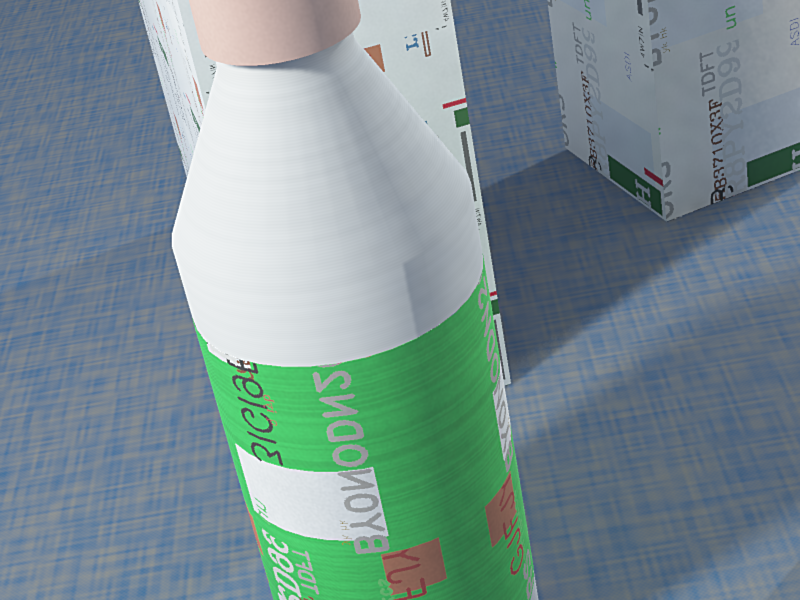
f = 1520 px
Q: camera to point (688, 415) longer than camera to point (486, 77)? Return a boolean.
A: false
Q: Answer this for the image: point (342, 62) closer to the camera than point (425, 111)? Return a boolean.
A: true
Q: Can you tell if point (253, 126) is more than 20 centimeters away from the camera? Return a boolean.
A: true
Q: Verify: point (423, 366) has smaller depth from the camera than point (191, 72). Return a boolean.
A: true
